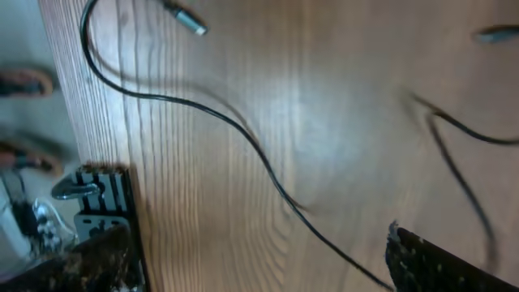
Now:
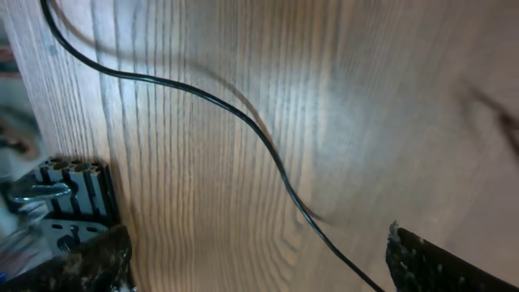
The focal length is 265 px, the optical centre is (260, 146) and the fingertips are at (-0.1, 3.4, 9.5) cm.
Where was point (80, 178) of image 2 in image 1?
[107, 179]
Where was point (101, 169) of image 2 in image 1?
[123, 172]
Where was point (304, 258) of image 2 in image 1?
[294, 245]
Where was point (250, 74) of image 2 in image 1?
[238, 91]
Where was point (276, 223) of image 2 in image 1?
[268, 213]
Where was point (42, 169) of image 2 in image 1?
[77, 172]
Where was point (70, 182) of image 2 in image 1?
[99, 183]
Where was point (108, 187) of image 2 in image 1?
[128, 187]
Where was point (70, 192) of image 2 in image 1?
[99, 191]
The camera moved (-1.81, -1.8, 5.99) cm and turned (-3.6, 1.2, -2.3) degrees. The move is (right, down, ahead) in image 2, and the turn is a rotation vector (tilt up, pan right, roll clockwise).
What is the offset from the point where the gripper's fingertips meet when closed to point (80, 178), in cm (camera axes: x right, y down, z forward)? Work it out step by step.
In image 1: (107, 179)
Lens distortion: small
Without the rotation = (107, 179) rotated by (3.6, -1.2, 2.3) degrees = (99, 156)
Disparity in y = 156 - 178 = -22 px
Pixels from centre = 156 - 146 = 10 px
Depth = (focal length * move down - pixels from centre * move ahead) / disparity = (265 * (-1.8) - 10 * 5.99) / (-22) = (-477 - 59.9) / (-22) = -536.9 / (-22) = 24.4 cm
Right of the camera: about -16.8 cm
Down from the camera: about 2.9 cm
From the fingertips = (right, down, depth) - fingertips = (-16.8, 2.9, 24.4) - (-0.1, 3.4, 9.5) = (-16.7, -0.5, 14.9) cm
Between the fingers? no
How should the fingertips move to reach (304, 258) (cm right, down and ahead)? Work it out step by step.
In image 1: (294, 245)
Lens distortion: small
Without the rotation = (294, 245) rotated by (3.6, -1.2, 2.3) degrees = (284, 227)
Disparity in y = 227 - 258 = -31 px
Pixels from centre = 227 - 146 = 81 px
Depth = (focal length * move down - pixels from centre * move ahead) / disparity = (265 * (-1.8) - 81 * 5.99) / (-31) = (-477 - 485.19) / (-31) = -962.19 / (-31) = 31.0 cm
Right of the camera = (x - centre x) * depth / focal length = (304 - 260) * 31.0 / 265 = 5.1 cm
Down from the camera = (y - centre y) * depth / focal length = (258 - 146) * 31.0 / 265 = 13.1 cm
From the fingertips = (right, down, depth) - fingertips = (5.1, 13.1, 31.0) - (-0.1, 3.4, 9.5) = (5.2, 9.7, 21.5) cm
Between the fingers? no
